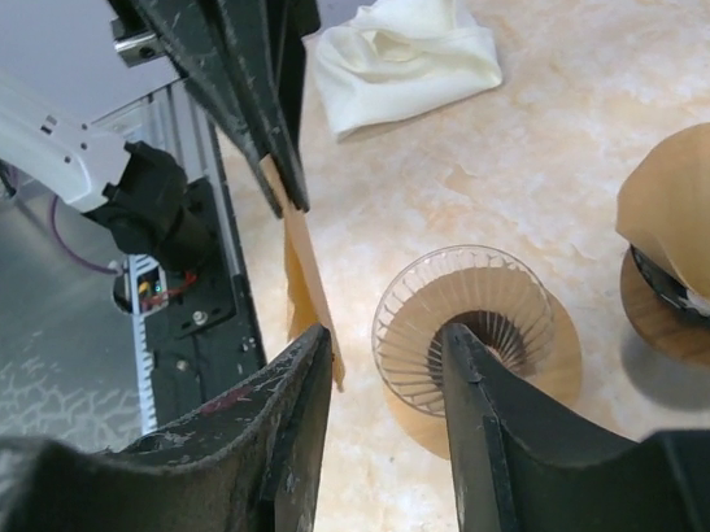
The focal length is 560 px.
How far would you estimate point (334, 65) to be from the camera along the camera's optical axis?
64.0cm

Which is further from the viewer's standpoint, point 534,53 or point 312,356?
point 534,53

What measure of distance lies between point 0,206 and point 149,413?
0.45 m

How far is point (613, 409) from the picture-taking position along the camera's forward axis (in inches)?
16.44

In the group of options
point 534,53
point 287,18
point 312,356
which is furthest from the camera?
point 534,53

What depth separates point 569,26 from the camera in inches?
24.05

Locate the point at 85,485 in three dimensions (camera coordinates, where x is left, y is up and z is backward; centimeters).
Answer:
(1.7, -1.4, -3.8)

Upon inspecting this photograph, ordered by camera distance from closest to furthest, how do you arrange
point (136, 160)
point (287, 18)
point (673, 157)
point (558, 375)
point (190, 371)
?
1. point (287, 18)
2. point (673, 157)
3. point (558, 375)
4. point (136, 160)
5. point (190, 371)

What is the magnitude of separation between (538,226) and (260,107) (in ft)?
1.28

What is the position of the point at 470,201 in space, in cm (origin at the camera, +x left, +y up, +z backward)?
(-11.6, 6.4, -55.0)

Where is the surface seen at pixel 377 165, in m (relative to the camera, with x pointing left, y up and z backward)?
(-0.025, 0.110, -0.615)

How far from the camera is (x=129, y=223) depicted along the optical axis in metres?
0.53

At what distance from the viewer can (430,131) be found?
0.61 meters

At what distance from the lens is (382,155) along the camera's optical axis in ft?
2.04

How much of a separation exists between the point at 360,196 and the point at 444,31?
20.4 cm

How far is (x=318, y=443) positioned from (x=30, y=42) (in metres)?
0.78

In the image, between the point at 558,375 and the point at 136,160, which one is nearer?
the point at 558,375

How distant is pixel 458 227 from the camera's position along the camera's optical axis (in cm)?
54.2

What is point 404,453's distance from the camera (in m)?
0.46

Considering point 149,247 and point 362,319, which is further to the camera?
point 149,247

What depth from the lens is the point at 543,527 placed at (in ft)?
0.18

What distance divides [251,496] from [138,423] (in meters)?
0.55

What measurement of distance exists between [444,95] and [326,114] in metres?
0.15
